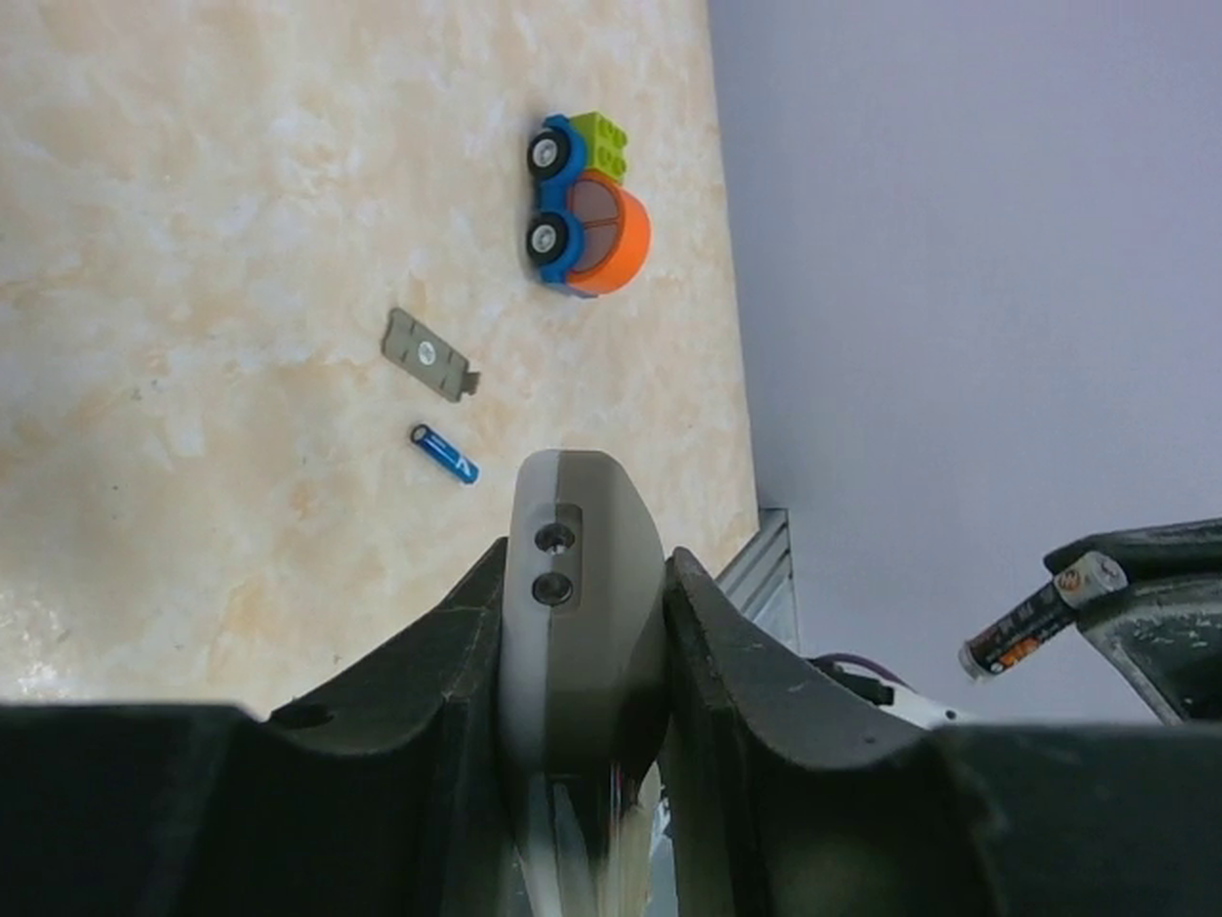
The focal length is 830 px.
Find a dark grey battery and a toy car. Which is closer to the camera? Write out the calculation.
Dark grey battery: pixel (990, 654), depth ≈ 18.4 cm
Toy car: pixel (590, 220), depth ≈ 45.4 cm
Depths: 18.4 < 45.4
Closer: dark grey battery
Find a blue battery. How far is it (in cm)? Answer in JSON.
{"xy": [422, 434], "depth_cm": 38.3}
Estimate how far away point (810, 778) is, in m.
0.043
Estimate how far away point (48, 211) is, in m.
0.246
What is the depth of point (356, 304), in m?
0.354
